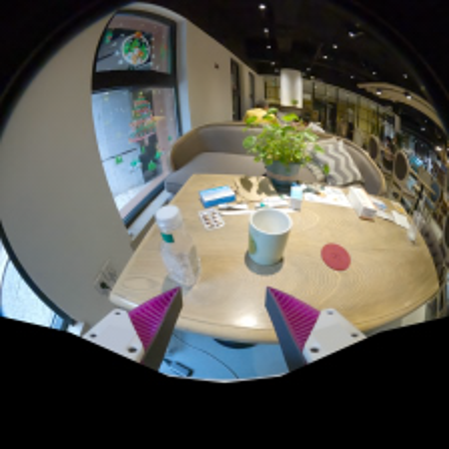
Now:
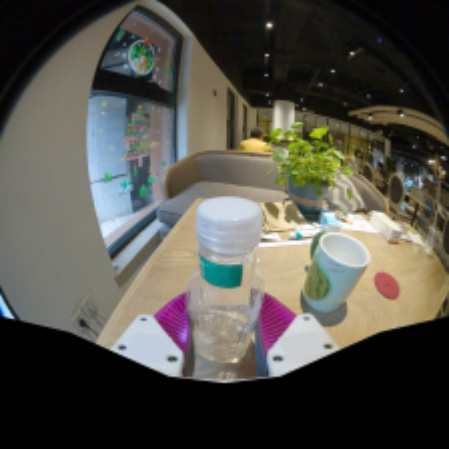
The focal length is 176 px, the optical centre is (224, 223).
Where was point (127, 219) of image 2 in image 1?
[139, 190]
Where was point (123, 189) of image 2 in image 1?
[133, 167]
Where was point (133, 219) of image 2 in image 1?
[145, 190]
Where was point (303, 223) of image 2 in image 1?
[273, 195]
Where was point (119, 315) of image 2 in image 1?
[132, 262]
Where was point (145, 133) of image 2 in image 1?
[148, 115]
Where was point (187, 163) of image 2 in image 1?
[190, 137]
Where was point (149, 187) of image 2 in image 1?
[157, 160]
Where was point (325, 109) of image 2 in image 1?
[333, 79]
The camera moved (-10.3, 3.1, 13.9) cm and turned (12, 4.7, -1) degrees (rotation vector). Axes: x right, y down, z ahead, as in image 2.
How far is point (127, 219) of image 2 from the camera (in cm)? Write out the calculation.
In image 1: (139, 190)
Lens distortion: too large to triangulate
Depth ≈ 107.7 cm
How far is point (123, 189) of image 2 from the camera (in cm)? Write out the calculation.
In image 1: (133, 167)
Lens distortion: too large to triangulate
Depth ≈ 98.8 cm
